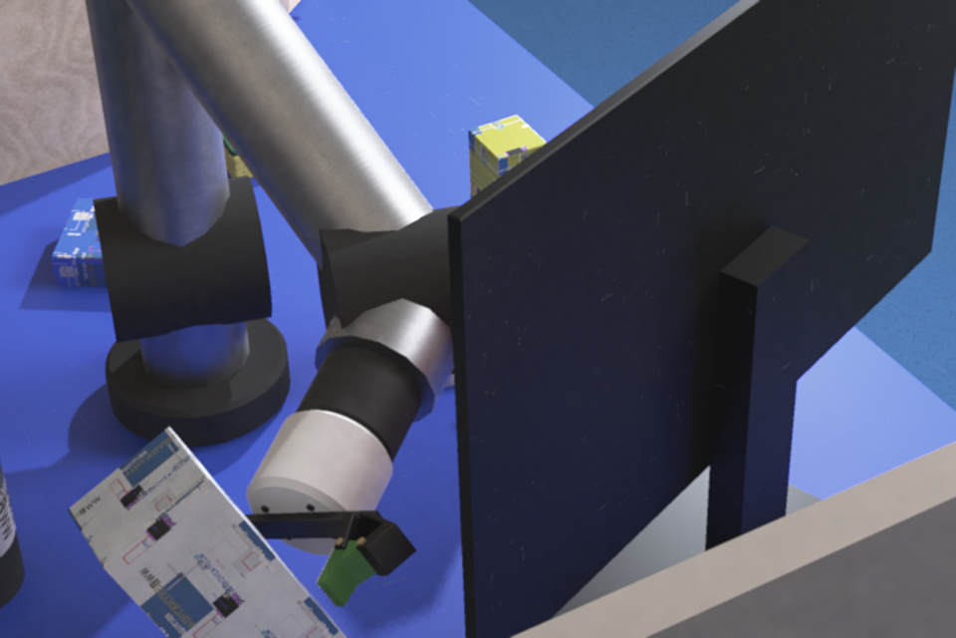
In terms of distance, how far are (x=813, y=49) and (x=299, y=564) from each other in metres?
0.497

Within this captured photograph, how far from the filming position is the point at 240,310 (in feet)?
4.780

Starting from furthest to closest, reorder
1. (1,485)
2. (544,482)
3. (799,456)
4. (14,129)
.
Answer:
(14,129) → (799,456) → (1,485) → (544,482)

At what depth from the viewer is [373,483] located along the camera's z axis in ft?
3.880

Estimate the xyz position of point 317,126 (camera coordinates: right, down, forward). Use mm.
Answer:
(-97, -117, 1269)

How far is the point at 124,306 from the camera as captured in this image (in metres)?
1.428

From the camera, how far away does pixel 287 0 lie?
198.1 cm

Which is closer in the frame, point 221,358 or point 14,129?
point 221,358

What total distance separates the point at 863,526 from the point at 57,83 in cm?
124.1

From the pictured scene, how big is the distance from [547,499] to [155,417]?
45.1cm

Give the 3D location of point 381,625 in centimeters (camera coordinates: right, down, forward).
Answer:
(-6.2, 19.9, 135.7)

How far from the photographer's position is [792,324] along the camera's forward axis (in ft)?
4.031

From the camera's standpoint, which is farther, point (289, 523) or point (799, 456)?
point (799, 456)

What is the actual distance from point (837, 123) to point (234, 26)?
0.370 meters

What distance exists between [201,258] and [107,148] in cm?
41.6

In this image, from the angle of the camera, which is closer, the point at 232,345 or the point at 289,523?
the point at 289,523

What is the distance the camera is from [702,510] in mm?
1420

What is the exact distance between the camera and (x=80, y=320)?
1.623 meters

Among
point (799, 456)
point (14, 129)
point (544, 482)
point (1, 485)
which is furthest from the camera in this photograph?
point (14, 129)

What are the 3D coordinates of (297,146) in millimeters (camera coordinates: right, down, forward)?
(-109, -105, 1267)

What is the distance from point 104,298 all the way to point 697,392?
60.0cm

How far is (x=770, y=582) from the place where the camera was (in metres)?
0.614

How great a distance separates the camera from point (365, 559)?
1125mm
